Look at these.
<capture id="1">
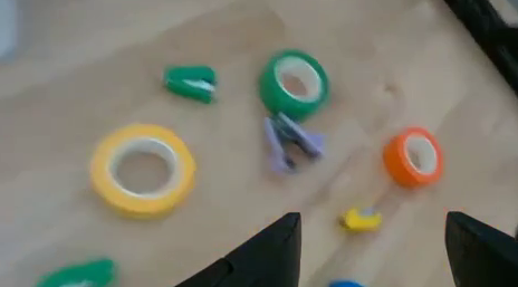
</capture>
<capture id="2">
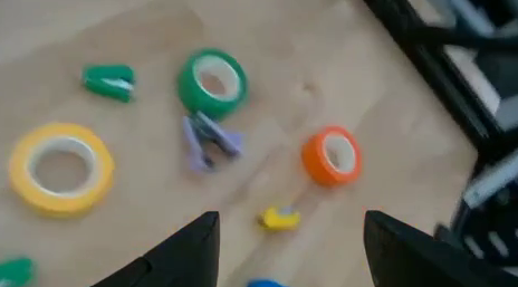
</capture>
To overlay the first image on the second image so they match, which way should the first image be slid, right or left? Left
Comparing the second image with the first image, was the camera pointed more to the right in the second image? Yes
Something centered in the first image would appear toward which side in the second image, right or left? Left
